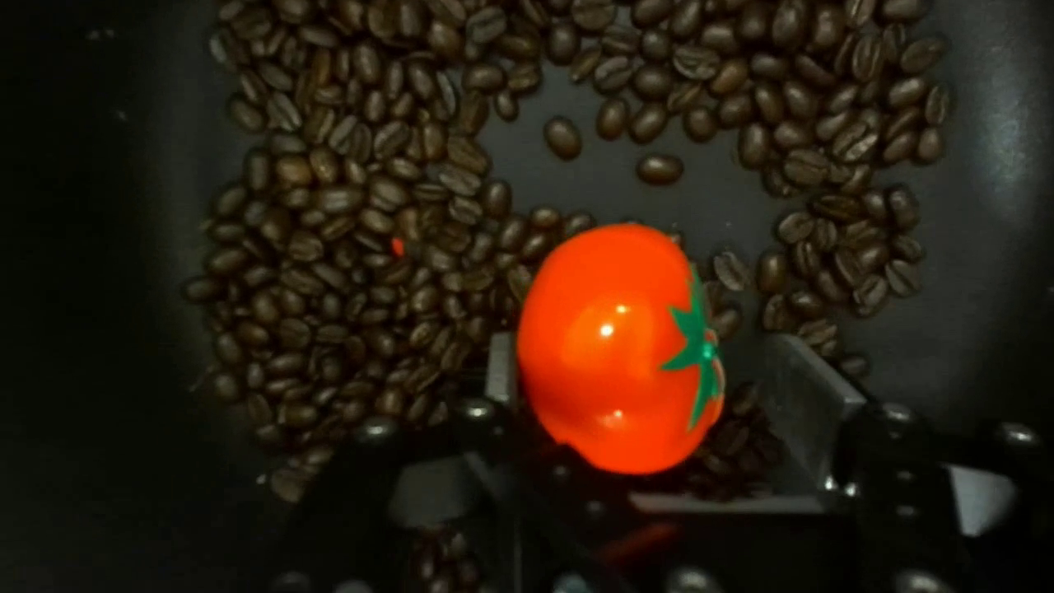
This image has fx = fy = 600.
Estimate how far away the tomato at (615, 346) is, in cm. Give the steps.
Real size ≈ 5.9 cm
Endpoints: (583, 233), (651, 472)
Size in pixels = √((651 - 583)² + (472 - 233)²) = 248 px
Depth = focal length × real size / size in pixels = 600 × 5.9 / 248 = 14.3 cm
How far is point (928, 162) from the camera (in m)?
0.160
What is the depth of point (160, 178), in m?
0.167
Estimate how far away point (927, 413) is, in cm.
17.5
